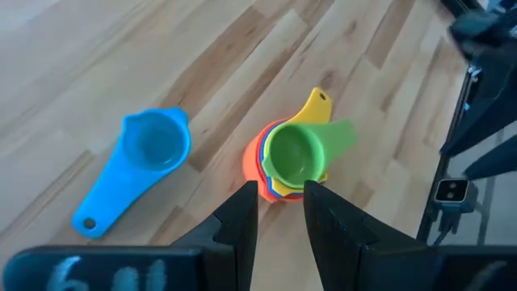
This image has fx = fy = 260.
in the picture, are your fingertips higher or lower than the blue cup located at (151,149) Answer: Lower
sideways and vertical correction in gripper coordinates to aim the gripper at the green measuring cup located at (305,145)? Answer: Right 3.9 cm, down 3.9 cm
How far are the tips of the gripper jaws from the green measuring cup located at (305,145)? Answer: 18.2 cm
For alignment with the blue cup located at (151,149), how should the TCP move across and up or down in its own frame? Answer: Left 12.2 cm, down 3.8 cm
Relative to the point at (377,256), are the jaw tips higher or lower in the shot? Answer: Higher
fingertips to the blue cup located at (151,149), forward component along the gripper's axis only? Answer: 15.3 cm
